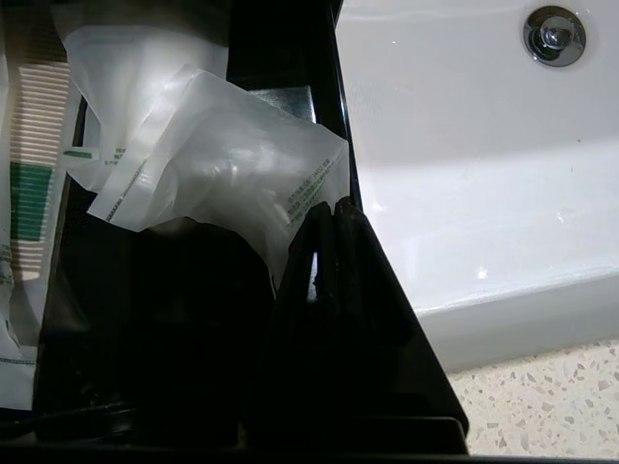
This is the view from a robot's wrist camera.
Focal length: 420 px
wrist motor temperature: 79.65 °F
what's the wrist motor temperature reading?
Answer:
79.65 °F
Checking: how far is the spot at pixel (186, 134) from the toiletries @ (220, 155)?
Answer:
Between the spot at pixel (186, 134) and the toiletries @ (220, 155), the distance is 15 millimeters.
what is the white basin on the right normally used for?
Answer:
it's normally used for washing your hands and face.
How far from the camera would you say the spot at pixel (81, 132) is?
Answer:
The estimated depth of the spot at pixel (81, 132) from the camera is 156 millimeters.
Along the viewing direction, how far away is the toiletries @ (220, 155)?
Answer:
The toiletries @ (220, 155) have a depth from the camera of 146 millimeters.
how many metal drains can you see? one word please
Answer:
one
Q: distance between the spot at pixel (81, 132) and the spot at pixel (385, 31)?
Answer:
The spot at pixel (81, 132) and the spot at pixel (385, 31) sit about 286 millimeters from each other.
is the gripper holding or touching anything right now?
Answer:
its black tips look to be touching, or right up against, a frosted plastic packet.
